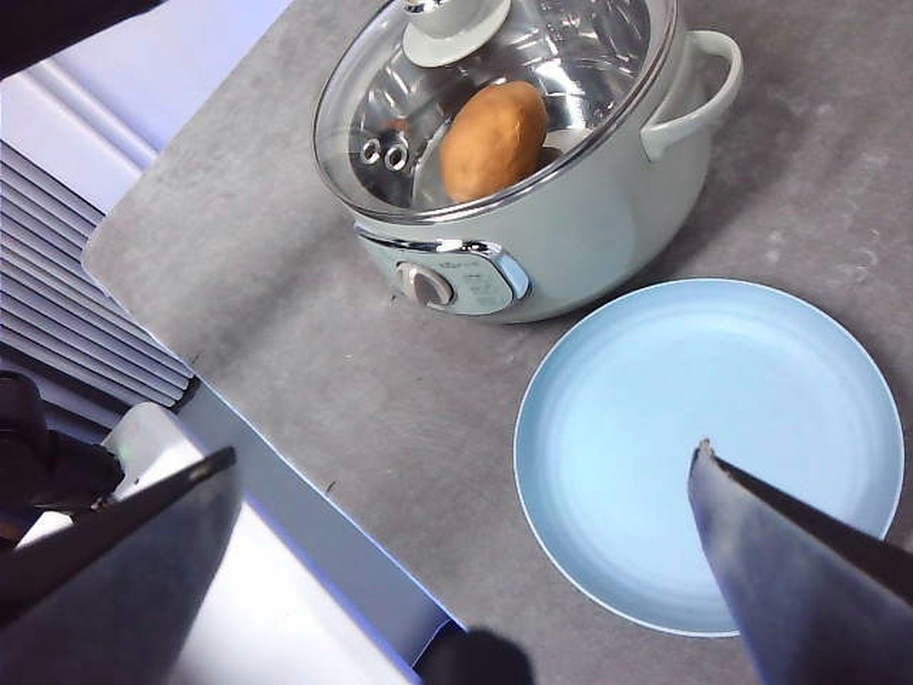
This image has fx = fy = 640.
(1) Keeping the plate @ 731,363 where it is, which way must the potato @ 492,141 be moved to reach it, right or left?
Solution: Right.
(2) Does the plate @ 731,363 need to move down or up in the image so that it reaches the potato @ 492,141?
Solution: Up.
